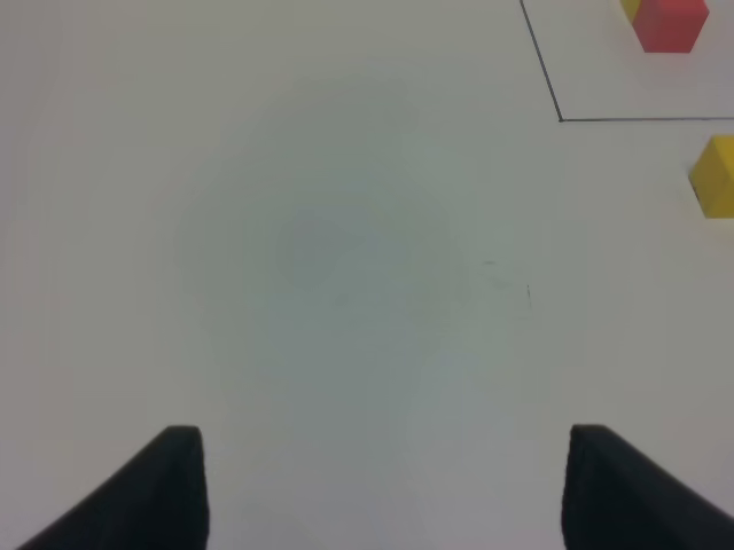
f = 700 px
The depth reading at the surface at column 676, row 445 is 36.6 centimeters.
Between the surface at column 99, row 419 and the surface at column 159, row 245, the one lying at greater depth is the surface at column 159, row 245.
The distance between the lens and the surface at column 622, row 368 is 39.2 centimeters.
